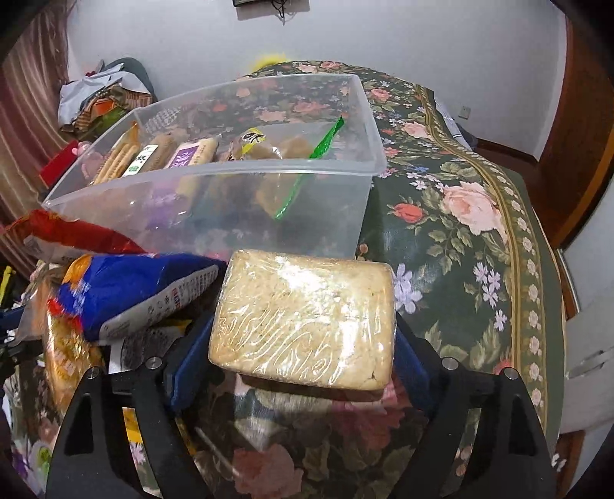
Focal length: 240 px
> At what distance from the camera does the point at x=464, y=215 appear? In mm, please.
The point at x=464, y=215 sits 134 millimeters from the camera.
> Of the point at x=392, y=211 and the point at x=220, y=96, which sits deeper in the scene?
Comparing the point at x=220, y=96 and the point at x=392, y=211, the more distant object is the point at x=220, y=96.
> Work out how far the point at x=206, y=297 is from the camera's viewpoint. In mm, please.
The point at x=206, y=297 is at a depth of 133 millimeters.
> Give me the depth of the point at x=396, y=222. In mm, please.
Judging by eye, the point at x=396, y=222 is 142 millimeters from the camera.
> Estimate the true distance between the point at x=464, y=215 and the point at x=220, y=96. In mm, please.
distance from the point at x=464, y=215 to the point at x=220, y=96 is roughly 232 millimeters
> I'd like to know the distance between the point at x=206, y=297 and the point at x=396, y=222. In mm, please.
The real-world distance between the point at x=206, y=297 and the point at x=396, y=222 is approximately 126 millimeters.
